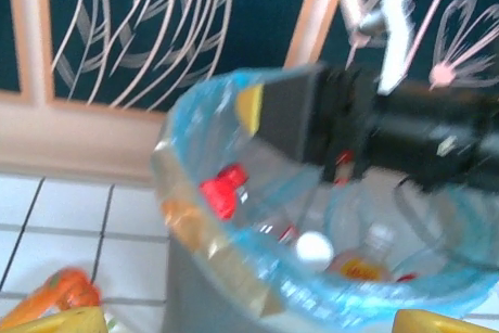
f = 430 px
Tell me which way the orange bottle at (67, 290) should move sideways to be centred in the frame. Right.
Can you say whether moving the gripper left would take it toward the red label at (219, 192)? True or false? True.
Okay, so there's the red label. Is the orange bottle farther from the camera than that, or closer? Farther.
